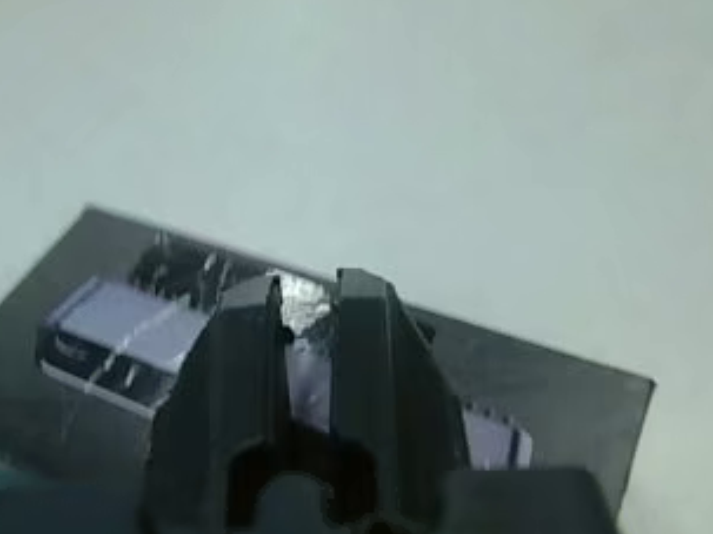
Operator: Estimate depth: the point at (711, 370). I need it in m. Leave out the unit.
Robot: 0.144
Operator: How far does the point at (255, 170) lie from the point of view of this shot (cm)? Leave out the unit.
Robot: 19.2
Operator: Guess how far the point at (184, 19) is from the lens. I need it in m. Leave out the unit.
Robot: 0.247
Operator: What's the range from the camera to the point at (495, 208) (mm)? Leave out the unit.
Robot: 178
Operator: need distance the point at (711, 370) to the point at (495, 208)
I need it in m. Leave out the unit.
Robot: 0.061
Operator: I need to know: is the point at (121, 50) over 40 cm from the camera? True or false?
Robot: false
